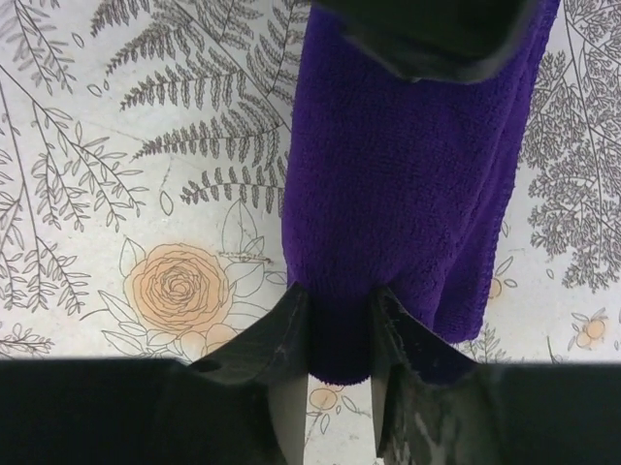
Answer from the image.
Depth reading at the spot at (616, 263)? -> The spot at (616, 263) sits about 19 centimetres away.
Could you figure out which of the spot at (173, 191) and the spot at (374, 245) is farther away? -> The farther one is the spot at (173, 191).
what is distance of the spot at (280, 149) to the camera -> 16 centimetres, roughly.
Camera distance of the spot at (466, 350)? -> The camera is 19 centimetres from the spot at (466, 350).
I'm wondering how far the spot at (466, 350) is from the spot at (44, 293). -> It comes to 18 centimetres.
